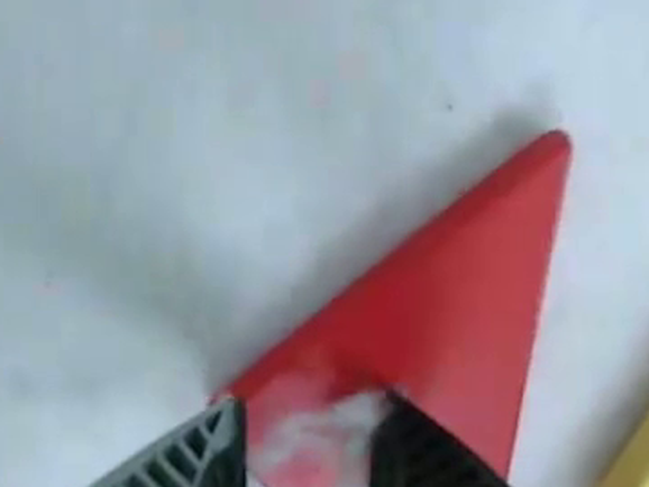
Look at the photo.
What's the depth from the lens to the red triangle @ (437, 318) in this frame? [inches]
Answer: around 4.7 inches
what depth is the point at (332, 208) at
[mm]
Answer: around 112 millimetres
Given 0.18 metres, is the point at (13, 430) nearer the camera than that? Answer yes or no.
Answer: yes
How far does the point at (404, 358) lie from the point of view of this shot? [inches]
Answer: around 4.7 inches
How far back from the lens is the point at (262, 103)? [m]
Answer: around 0.106 metres
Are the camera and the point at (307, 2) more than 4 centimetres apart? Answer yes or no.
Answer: yes
